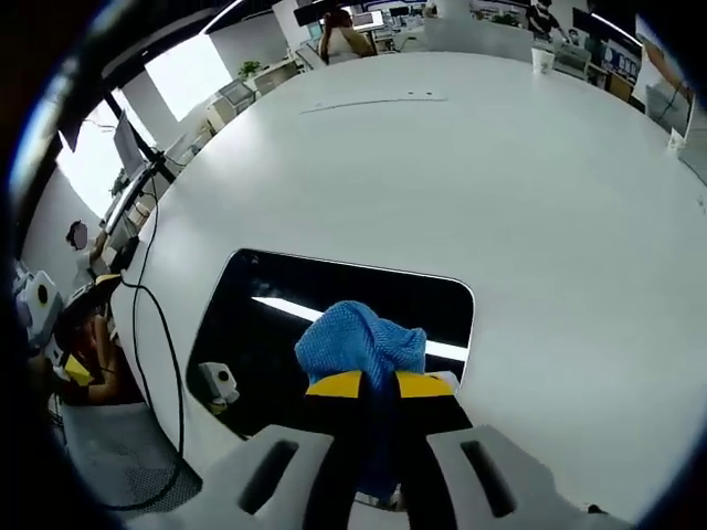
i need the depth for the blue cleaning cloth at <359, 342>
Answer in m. 0.110 metres
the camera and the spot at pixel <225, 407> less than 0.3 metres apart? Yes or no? yes
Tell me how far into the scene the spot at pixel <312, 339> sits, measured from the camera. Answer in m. 0.116 metres
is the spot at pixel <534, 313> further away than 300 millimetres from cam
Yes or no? no
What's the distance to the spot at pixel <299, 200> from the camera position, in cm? 23.4 centimetres
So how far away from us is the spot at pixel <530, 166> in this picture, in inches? 7.1 inches
